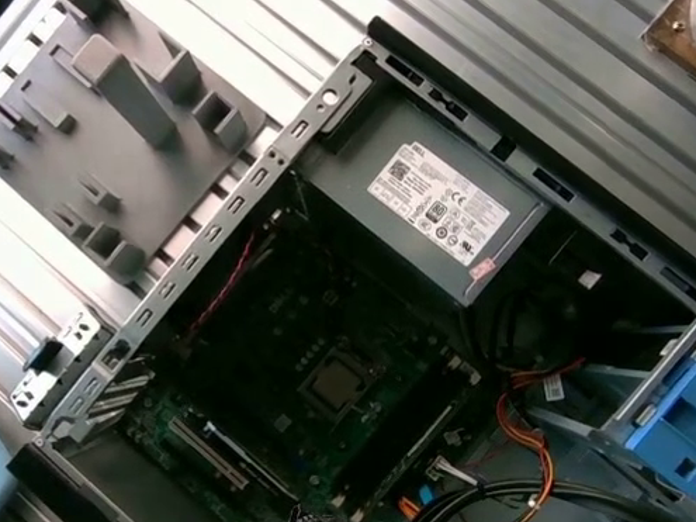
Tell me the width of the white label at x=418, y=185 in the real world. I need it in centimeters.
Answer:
4.1 centimeters
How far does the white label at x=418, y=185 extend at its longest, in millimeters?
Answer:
77 millimeters
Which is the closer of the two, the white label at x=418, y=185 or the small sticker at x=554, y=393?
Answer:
the white label
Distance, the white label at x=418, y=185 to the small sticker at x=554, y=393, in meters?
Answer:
0.208 meters
